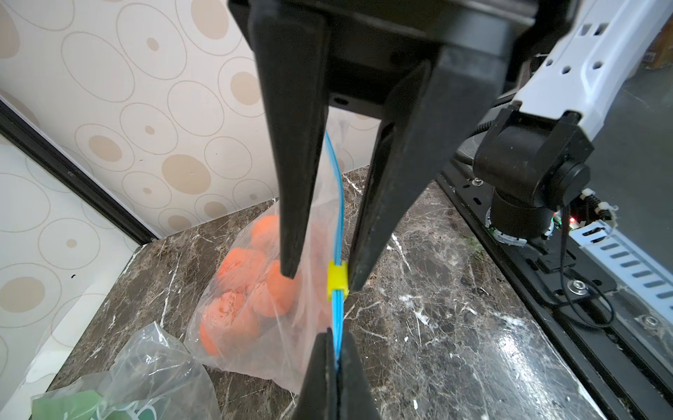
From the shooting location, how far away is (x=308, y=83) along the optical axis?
6.4 centimetres

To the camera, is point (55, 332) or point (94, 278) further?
point (94, 278)

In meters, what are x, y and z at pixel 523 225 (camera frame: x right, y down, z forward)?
(0.221, 0.019, 0.273)

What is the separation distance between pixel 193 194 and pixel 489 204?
0.640 metres

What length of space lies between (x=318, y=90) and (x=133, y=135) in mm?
611

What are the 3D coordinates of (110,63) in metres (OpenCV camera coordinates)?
(-0.396, -0.242, 0.417)

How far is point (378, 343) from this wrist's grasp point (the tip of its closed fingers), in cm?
21.1

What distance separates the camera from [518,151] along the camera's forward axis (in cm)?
22.3

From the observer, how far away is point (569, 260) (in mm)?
265

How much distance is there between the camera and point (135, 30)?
395 mm

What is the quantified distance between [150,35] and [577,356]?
2.289 feet

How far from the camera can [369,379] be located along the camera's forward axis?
25.4 centimetres

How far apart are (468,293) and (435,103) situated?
28.4cm

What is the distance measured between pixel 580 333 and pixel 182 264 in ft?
2.010

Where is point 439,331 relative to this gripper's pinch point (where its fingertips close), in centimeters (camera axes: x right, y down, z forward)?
(11.8, 7.9, 16.9)

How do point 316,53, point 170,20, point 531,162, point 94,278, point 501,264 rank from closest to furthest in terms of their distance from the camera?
point 316,53
point 531,162
point 501,264
point 170,20
point 94,278

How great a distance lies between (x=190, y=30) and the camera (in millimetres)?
403

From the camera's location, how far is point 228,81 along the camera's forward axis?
0.456 meters

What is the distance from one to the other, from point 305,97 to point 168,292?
0.516m

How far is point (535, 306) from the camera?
252 millimetres

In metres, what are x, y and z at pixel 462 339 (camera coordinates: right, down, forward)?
(0.139, 0.132, 0.253)

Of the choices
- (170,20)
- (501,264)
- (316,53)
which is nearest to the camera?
(316,53)

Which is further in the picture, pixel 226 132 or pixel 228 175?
pixel 228 175

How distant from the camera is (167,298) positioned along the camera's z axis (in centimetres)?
43.4

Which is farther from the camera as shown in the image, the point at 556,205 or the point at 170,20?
the point at 170,20

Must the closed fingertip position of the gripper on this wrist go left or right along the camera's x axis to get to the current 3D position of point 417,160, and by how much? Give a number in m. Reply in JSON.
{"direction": "right", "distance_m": 0.025}

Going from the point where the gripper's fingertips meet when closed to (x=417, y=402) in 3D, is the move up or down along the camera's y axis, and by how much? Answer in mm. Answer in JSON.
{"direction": "down", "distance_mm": 127}
